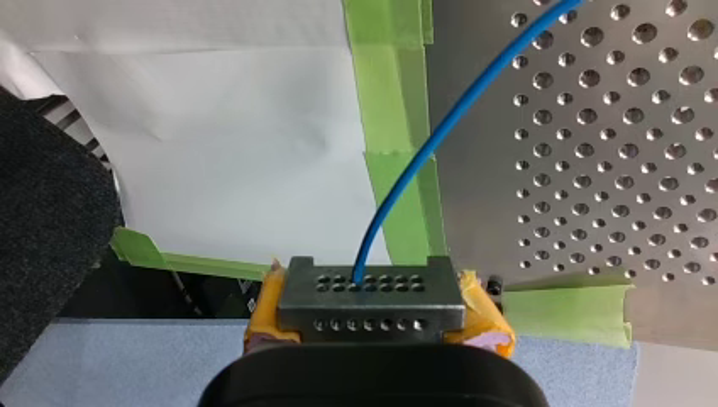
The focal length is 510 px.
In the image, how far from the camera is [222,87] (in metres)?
0.32

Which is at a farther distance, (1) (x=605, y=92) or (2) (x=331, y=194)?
(2) (x=331, y=194)

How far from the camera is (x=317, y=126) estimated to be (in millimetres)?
306

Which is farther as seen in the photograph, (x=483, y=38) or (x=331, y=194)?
(x=331, y=194)

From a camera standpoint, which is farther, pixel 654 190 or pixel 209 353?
pixel 209 353

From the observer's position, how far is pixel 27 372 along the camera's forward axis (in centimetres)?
52.3

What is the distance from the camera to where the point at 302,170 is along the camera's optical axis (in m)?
0.34

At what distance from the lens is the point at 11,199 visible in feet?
1.26

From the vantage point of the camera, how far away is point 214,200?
403 millimetres

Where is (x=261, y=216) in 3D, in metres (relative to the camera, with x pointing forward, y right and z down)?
(0.391, -0.077, -0.001)

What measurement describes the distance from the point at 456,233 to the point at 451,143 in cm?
7.0

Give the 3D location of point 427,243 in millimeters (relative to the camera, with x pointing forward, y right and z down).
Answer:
(345, 45, 17)

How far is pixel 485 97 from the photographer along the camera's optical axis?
0.26 metres

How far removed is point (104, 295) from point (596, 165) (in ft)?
2.27

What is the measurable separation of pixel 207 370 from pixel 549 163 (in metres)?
0.35

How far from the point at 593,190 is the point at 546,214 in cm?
3.0

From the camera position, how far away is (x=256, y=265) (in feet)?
1.47

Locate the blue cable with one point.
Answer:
(420,165)
